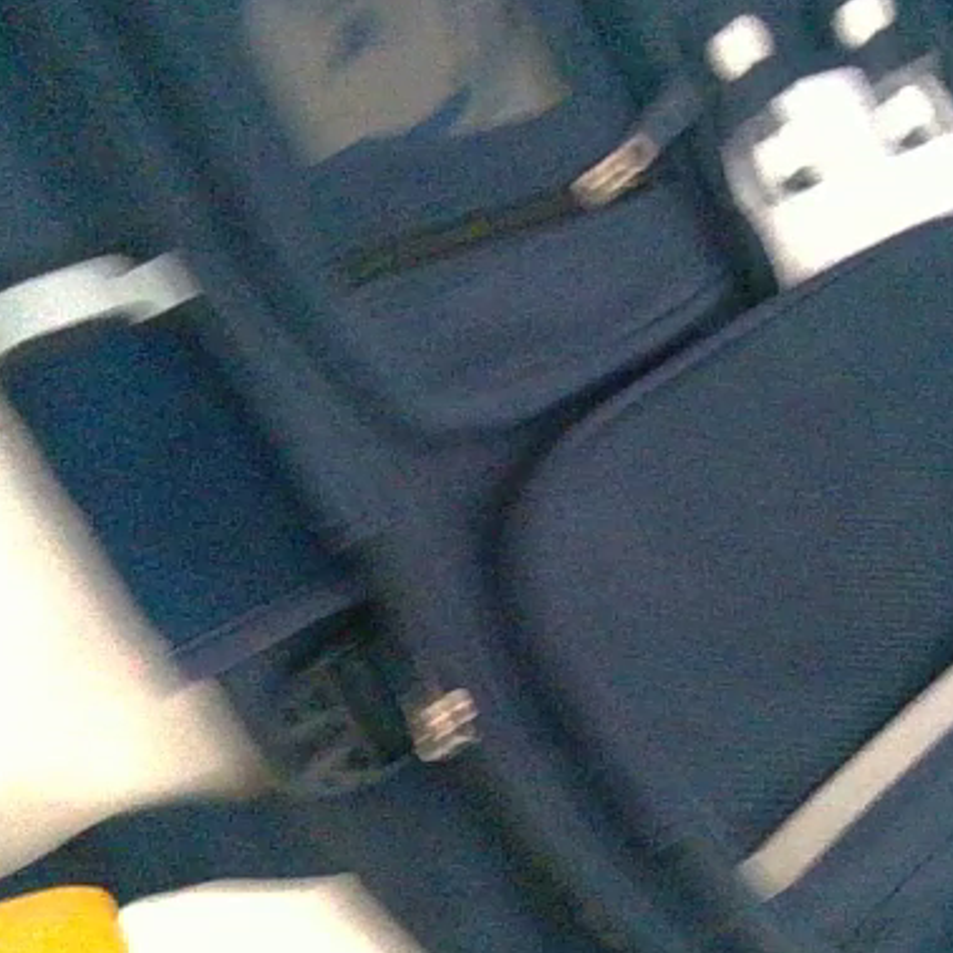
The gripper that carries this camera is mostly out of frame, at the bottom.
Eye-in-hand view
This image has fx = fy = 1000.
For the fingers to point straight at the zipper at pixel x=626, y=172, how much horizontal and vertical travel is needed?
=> 1.1cm to the right, then 5.3cm up
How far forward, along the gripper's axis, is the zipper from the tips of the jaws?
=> Around 20.6cm
